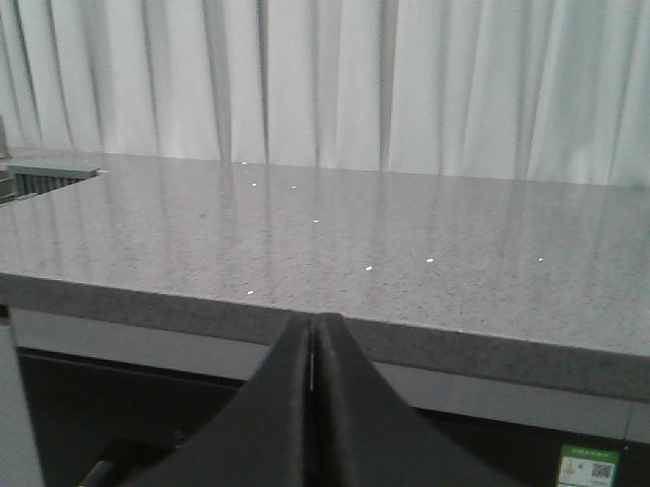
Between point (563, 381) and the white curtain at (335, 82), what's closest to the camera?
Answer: point (563, 381)
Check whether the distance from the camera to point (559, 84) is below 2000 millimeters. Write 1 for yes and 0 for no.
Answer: 1
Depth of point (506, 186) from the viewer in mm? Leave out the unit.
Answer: 910
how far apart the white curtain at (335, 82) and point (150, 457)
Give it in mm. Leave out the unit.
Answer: 747
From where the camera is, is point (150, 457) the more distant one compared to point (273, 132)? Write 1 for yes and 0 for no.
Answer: 0
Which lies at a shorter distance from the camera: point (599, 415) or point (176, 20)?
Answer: point (599, 415)
